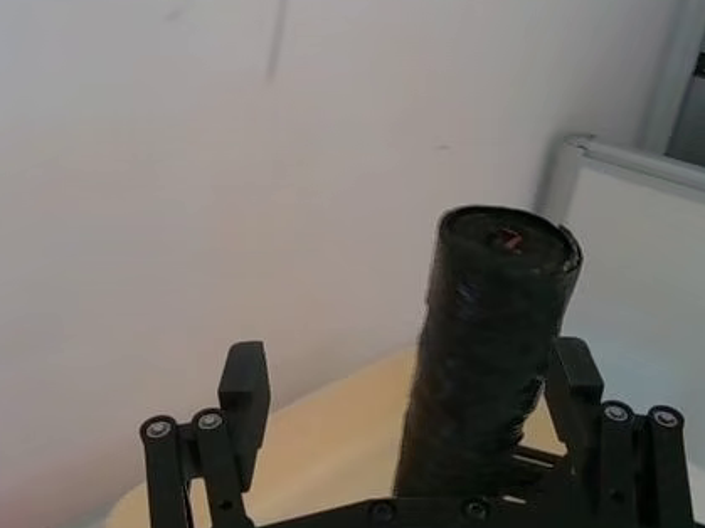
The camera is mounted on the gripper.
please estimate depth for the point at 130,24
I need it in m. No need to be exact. 0.37 metres.
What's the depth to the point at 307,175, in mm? 511 millimetres.
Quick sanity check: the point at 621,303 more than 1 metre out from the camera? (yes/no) No.
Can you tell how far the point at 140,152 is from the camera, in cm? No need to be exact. 41 centimetres.
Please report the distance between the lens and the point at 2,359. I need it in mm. 394 millimetres.
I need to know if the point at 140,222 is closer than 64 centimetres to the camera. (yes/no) Yes.
